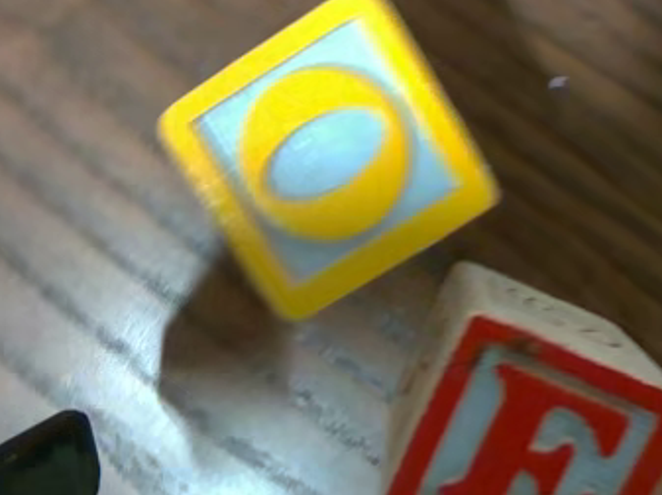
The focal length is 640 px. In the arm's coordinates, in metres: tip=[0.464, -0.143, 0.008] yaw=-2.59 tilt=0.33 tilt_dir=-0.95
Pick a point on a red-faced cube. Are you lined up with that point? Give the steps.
Red-faced cube: at (541, 411)
Spot straight below the gripper: (379, 450)
Offset right in the picture ≈ 0.019 m
Offset up in the picture ≈ 0.014 m
Picture right, in the arm's axes = (cos(yaw), sin(yaw)) = (cos(-2.59), sin(-2.59)) = (-0.852, -0.524)
Picture up, in the arm's axes = (-sin(yaw), cos(yaw)) = (0.524, -0.852)
Move = offset right * picture right + offset up * picture up = 0.019 * (-0.852, -0.524) + 0.014 * (0.524, -0.852) = (-0.009, -0.022) m
New position = tip + move = (0.464, -0.143) + (-0.009, -0.022) = (0.455, -0.165) m
Distance to move = sqrt((-0.009)^2 + (-0.022)^2) = 0.024 m
Lined up (within 0.02 m)? 0.024 >= 0.02, so no
